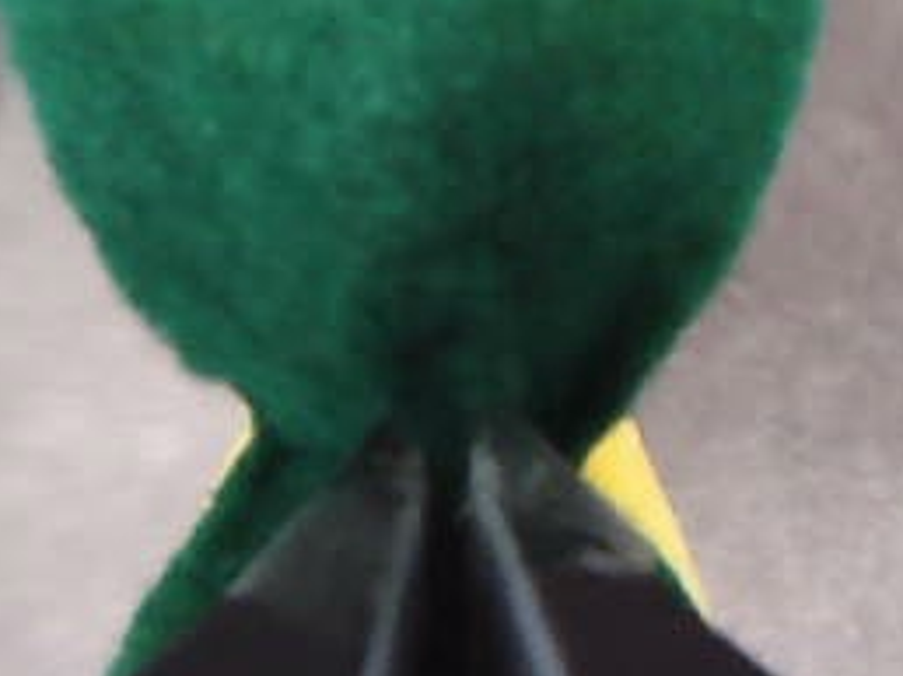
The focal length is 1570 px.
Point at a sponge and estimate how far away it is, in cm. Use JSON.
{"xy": [414, 138], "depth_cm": 13.0}
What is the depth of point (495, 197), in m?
0.131
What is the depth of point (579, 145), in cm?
13.3
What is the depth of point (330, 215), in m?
0.131
